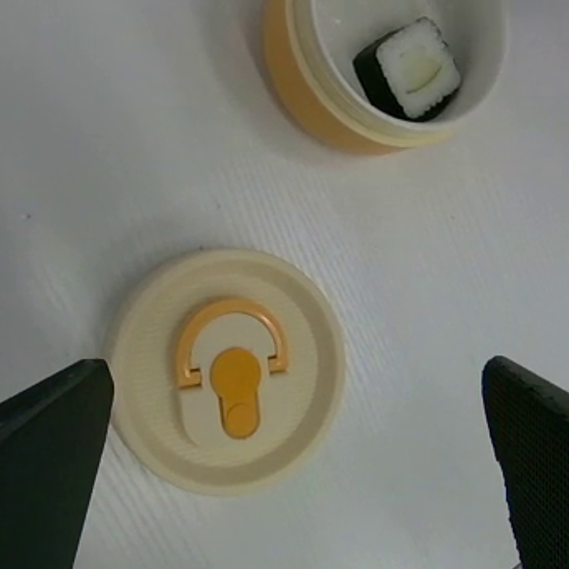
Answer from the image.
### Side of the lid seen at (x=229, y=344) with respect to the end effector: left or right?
left

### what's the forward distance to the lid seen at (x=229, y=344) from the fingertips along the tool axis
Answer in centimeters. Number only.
9

